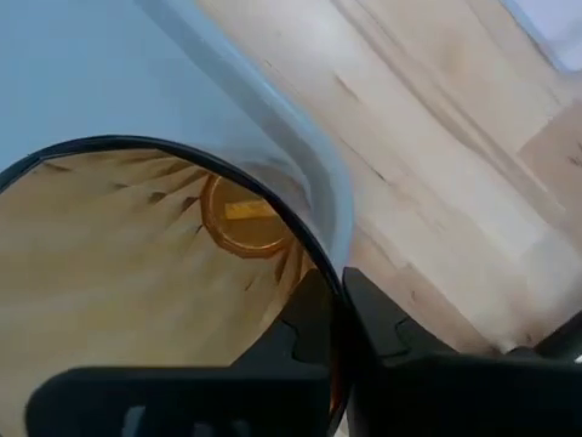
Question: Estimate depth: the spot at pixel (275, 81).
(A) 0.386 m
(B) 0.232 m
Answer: (B) 0.232 m

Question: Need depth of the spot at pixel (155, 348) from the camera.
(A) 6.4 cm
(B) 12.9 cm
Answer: (B) 12.9 cm

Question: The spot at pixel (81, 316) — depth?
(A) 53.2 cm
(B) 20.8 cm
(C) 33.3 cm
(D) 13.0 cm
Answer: (D) 13.0 cm

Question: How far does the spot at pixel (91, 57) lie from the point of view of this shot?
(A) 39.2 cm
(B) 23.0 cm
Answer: (B) 23.0 cm

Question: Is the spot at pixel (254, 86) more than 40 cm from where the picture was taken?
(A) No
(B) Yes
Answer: (A) No

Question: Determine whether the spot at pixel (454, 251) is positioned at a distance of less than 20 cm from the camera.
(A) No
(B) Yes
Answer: (A) No

